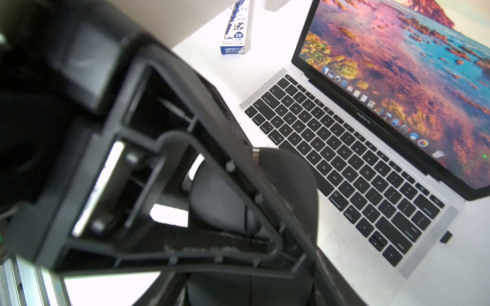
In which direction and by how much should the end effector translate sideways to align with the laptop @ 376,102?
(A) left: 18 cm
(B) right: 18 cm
(B) right: 18 cm
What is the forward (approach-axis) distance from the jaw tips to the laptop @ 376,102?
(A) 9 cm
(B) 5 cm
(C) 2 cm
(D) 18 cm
(D) 18 cm
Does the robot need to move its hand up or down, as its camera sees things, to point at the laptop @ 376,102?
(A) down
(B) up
(B) up
